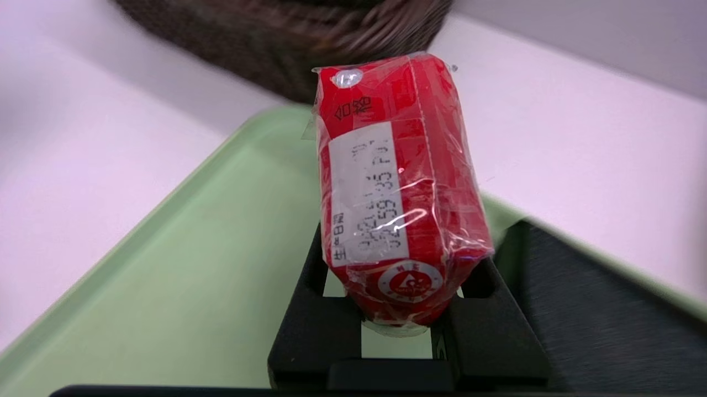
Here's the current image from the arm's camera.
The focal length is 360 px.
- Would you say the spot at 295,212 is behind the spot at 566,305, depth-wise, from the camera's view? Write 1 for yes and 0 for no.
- 1
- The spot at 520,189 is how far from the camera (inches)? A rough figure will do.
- 9 in
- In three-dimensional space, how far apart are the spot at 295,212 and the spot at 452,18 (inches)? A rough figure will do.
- 9 in
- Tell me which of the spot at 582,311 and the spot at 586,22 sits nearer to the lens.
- the spot at 582,311
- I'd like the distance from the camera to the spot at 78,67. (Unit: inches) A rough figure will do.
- 11 in
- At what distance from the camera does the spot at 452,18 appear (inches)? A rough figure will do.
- 12 in
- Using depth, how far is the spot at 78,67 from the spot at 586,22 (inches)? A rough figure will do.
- 16 in
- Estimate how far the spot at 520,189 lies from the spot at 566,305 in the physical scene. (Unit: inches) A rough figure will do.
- 4 in
